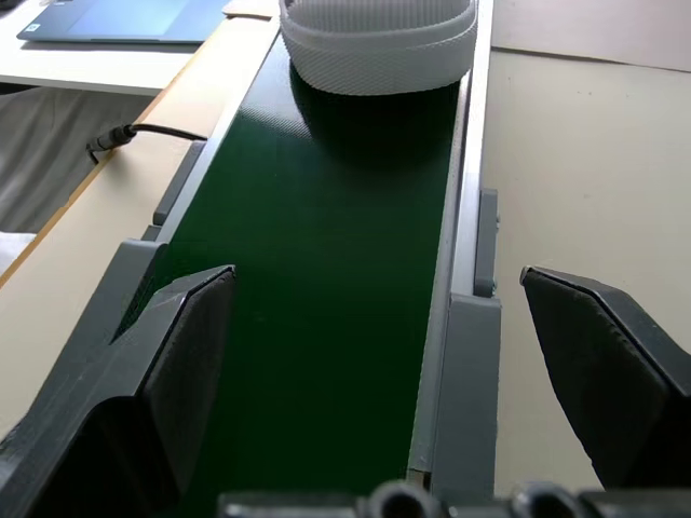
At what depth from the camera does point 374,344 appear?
0.12 metres

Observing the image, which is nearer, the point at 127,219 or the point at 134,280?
the point at 134,280

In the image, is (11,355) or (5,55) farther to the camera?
(5,55)

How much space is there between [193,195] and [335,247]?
0.06 metres

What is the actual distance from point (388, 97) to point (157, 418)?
0.460 ft

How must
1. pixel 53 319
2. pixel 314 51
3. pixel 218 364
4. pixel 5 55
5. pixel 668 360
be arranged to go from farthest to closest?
1. pixel 5 55
2. pixel 53 319
3. pixel 314 51
4. pixel 218 364
5. pixel 668 360

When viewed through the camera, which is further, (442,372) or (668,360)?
(442,372)

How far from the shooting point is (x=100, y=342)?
0.12 metres

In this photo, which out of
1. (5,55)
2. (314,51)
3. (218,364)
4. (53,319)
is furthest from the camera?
(5,55)

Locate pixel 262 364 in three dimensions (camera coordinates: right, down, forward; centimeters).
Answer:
(-2.1, 2.7, 10.9)

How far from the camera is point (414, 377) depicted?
11.0 cm

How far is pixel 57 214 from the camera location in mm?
228

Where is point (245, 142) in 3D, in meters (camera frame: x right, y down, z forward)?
(-0.038, -0.045, 0.160)

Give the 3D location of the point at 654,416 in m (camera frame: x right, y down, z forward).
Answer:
(0.045, 0.023, 0.061)

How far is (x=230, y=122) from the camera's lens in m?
0.17

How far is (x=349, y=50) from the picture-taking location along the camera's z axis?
15.1cm

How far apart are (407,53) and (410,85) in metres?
0.01

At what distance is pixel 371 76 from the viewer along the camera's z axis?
0.512 ft

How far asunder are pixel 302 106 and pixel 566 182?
0.13 m

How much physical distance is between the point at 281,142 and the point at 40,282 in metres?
0.14

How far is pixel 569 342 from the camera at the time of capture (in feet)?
0.28

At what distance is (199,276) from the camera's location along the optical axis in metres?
0.09

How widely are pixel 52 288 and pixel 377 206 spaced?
0.546 feet
